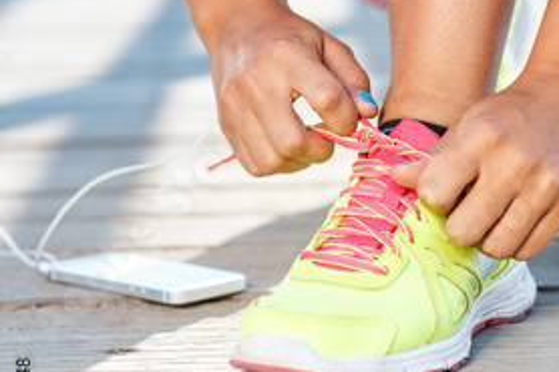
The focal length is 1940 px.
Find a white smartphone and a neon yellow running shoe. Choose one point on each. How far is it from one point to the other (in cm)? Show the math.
White smartphone: pixel (147, 278), depth ≈ 135.3 cm
Neon yellow running shoe: pixel (379, 286), depth ≈ 116.6 cm
Offset in the image plane ≈ 15.8 cm
Depth offset = 135.3 - 116.6 = 18.7 cm
Total distance = √(offset in the image plane² + depth offset²) = √(15.8² + 18.7²) = 24.5 cm
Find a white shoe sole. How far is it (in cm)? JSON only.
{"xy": [393, 364], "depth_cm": 114.2}
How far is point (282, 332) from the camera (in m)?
1.133
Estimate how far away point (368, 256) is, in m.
1.180
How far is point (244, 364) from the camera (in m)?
1.139
